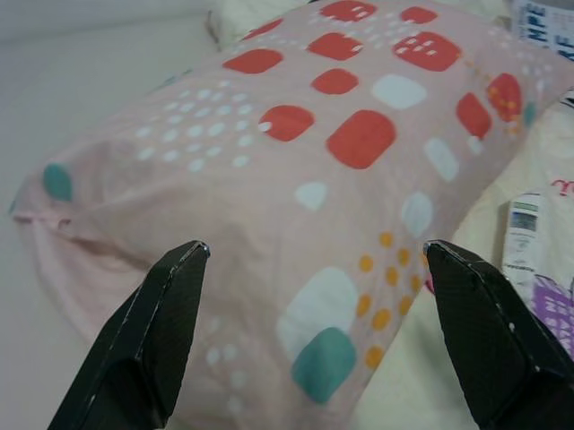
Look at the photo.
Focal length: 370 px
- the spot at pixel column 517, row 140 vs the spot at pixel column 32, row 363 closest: The spot at pixel column 32, row 363.
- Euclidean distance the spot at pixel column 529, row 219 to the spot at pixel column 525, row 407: 40.9 cm.
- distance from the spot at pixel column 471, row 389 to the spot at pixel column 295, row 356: 19.5 cm.
